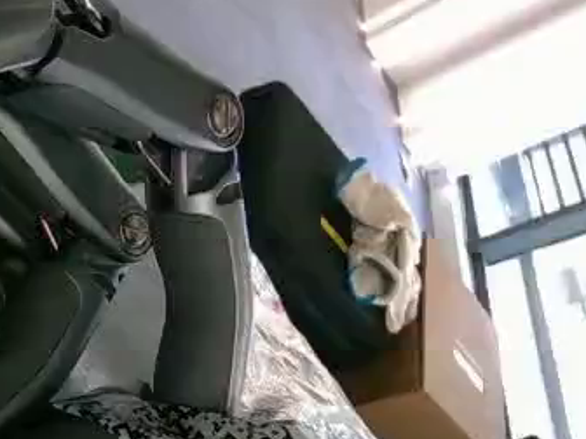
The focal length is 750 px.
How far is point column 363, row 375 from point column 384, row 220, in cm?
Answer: 16.0 cm
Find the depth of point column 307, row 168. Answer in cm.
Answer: 76.0 cm
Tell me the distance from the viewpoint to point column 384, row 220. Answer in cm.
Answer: 77.9 cm
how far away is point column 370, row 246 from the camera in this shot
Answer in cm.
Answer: 76.3 cm
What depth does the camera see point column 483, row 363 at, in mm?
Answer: 933 mm
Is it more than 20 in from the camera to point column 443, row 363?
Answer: Yes
